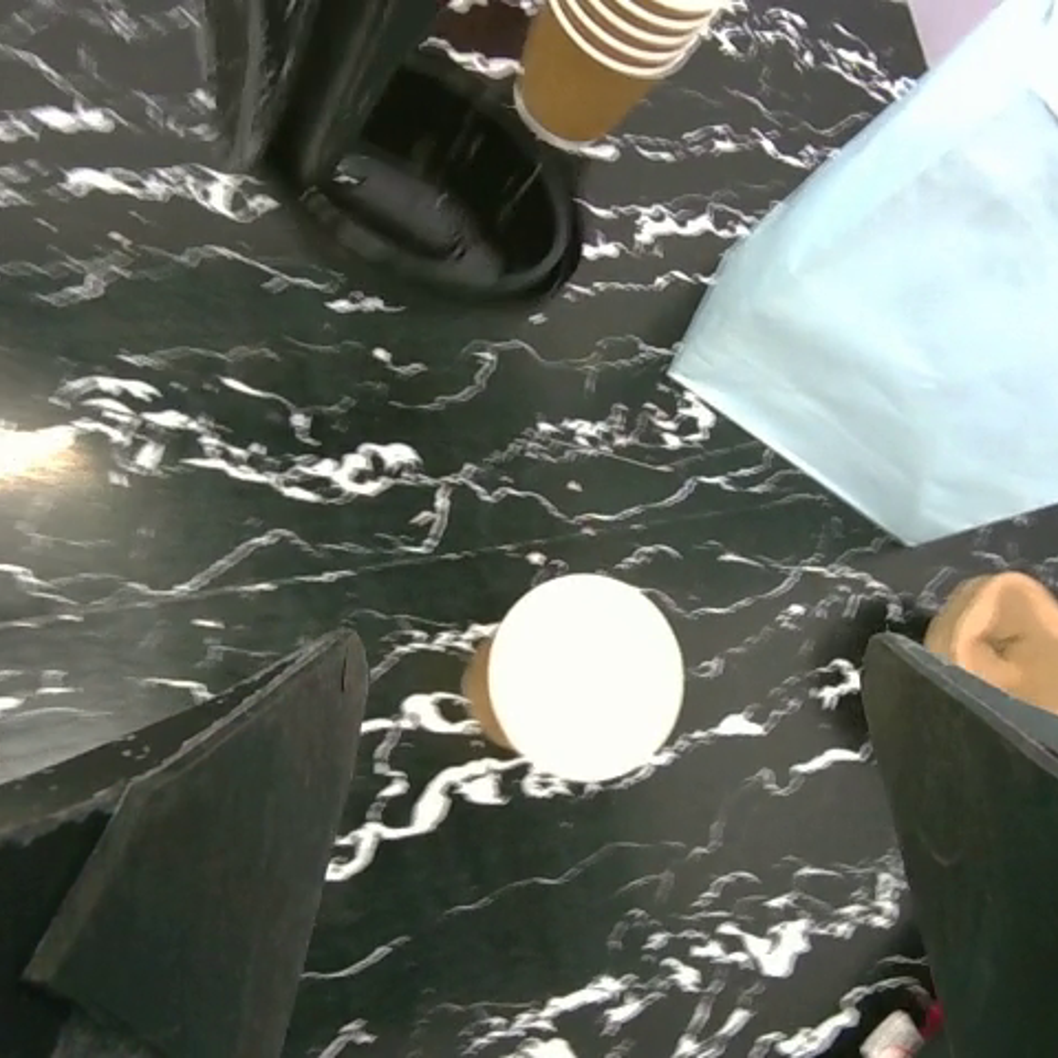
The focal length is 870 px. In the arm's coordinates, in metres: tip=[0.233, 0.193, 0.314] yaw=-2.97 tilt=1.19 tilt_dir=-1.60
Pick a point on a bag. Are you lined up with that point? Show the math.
Bag: pixel (973, 329)
Going straight down, the gripper lands at: (337, 733)
Offset right in the image ≈ 0.241 m
Offset up in the image ≈ 0.178 m
Image right, in the arm's axes = (cos(yaw), sin(yaw)) = (cos(-2.97), sin(-2.97)) = (-0.985, -0.171)
Image up, in the arm's axes = (-sin(yaw), cos(yaw)) = (0.171, -0.985)
Move = offset right × image right + offset up × image up = 0.241 × (-0.985, -0.171) + 0.178 × (0.171, -0.985) = (-0.207, -0.217) m
Target = tip + move = (0.233, 0.193) + (-0.207, -0.217) = (0.026, -0.024) m
Length of the move = √((-0.207)² + (-0.217)²) = 0.300 m
Lined up (within 0.02 m)? 0.300 ≥ 0.02, so no
